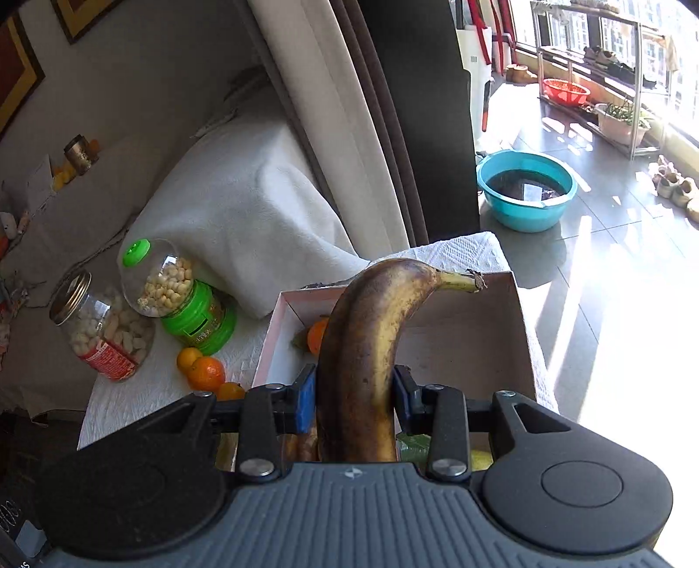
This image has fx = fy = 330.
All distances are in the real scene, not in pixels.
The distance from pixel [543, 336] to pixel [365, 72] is 0.780 meters.
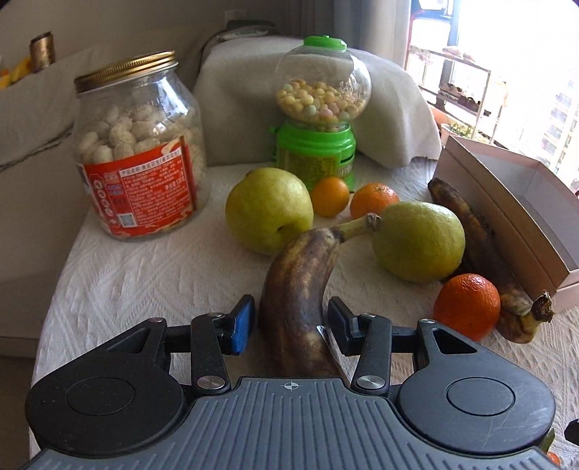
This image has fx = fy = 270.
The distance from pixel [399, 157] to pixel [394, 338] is 0.237 meters.
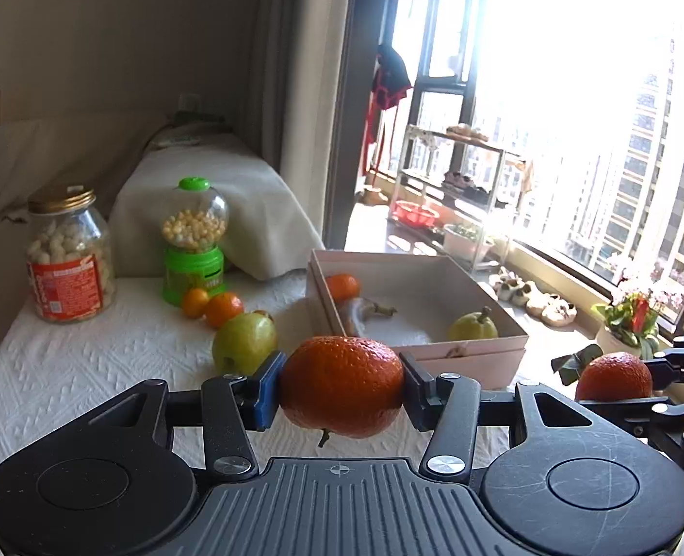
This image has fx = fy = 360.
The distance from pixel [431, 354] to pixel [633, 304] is 1.506 meters.
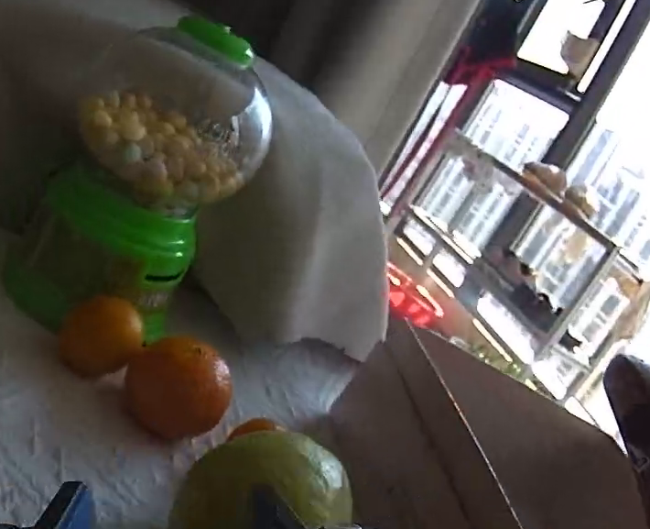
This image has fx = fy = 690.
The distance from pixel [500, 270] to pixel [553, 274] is 0.251 meters.
